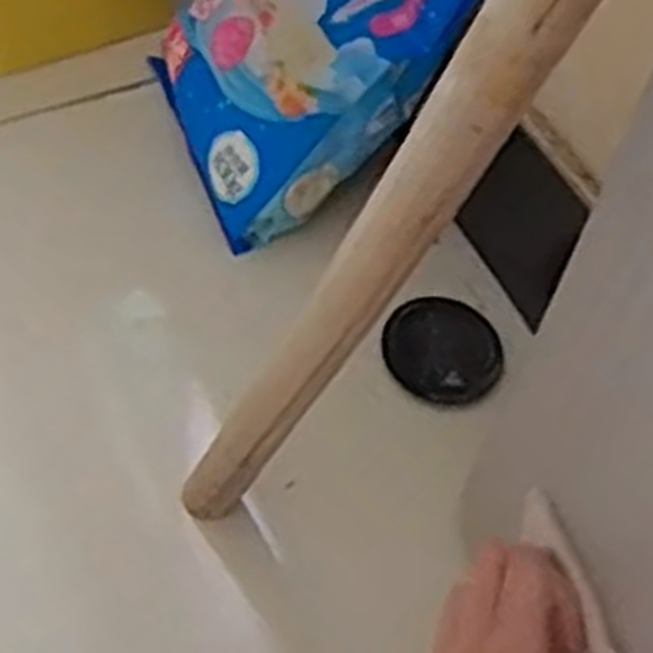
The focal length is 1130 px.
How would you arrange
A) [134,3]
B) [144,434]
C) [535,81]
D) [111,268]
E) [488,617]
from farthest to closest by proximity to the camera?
[134,3] > [111,268] > [144,434] > [488,617] > [535,81]

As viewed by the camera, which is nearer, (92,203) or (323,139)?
(323,139)

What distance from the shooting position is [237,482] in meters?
0.606

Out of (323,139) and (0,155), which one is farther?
(0,155)

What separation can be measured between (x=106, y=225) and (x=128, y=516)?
0.678ft

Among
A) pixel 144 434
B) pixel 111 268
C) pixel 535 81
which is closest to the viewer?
pixel 535 81

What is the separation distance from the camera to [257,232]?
73.0 cm

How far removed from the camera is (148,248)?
73.3cm

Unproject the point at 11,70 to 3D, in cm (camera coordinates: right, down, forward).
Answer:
(-23.3, -18.8, 80.8)

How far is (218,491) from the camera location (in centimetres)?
60.8

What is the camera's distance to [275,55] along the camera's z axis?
27.23 inches

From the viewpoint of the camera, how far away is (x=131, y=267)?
730mm

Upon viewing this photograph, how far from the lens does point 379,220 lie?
432 mm

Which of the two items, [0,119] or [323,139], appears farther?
[0,119]

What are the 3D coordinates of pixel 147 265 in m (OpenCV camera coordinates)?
(-0.116, -0.039, 0.728)

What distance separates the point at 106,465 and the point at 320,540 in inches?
5.05

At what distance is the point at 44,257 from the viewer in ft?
2.409

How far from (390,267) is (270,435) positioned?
0.152 meters

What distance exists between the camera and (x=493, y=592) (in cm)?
46.6

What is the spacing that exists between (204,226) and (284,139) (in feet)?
0.299

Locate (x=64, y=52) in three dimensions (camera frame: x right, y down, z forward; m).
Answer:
(-0.195, -0.203, 0.815)

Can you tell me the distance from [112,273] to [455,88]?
40.0 centimetres

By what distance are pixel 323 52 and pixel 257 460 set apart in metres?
0.250
